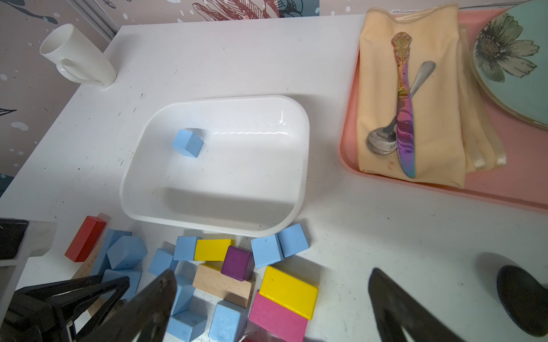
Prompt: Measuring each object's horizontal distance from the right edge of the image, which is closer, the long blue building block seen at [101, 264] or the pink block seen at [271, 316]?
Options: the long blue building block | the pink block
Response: the pink block

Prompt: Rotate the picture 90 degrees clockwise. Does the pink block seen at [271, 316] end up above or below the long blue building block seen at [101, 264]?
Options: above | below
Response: below

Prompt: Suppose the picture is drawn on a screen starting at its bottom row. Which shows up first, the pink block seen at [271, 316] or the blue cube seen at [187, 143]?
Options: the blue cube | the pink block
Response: the pink block

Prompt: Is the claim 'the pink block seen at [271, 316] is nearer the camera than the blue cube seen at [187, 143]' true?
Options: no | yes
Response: yes

